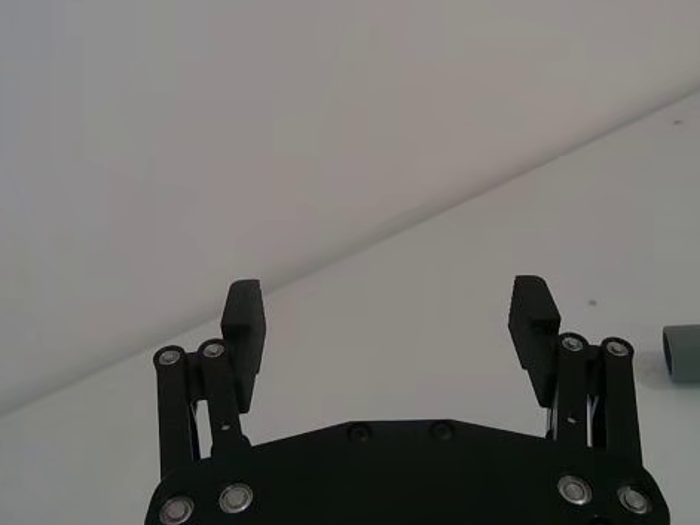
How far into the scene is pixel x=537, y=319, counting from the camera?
0.150 meters.
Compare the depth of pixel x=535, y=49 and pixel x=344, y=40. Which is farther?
Pixel x=535, y=49.
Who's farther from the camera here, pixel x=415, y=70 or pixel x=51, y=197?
Pixel x=415, y=70.
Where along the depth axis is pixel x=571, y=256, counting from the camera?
0.378 meters.
